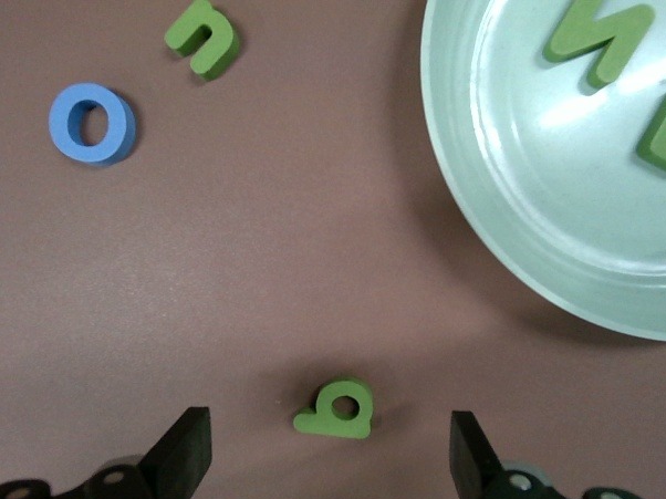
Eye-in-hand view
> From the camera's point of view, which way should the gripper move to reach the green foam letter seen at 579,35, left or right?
right
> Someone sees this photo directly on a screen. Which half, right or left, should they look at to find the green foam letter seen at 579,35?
right
